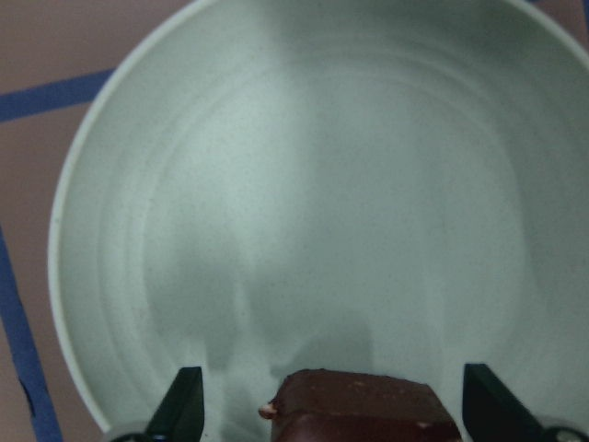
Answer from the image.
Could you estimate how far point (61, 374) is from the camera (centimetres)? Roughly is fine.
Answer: 17
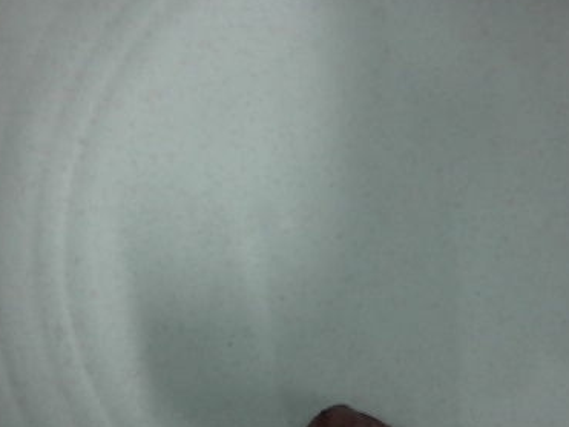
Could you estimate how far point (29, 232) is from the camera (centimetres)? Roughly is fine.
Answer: 15
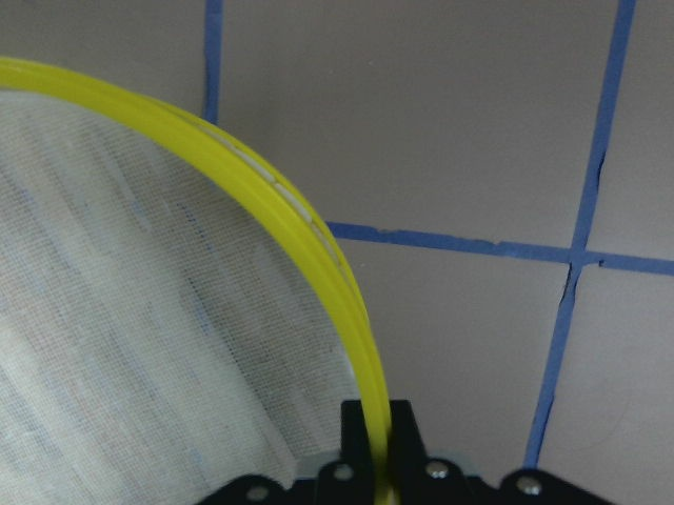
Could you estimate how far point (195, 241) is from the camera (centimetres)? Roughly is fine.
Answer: 16
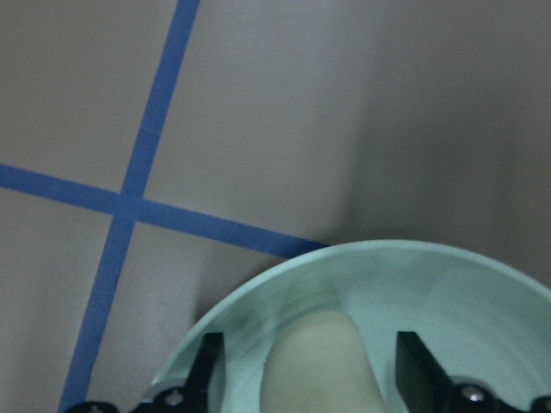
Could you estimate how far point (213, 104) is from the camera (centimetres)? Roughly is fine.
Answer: 18
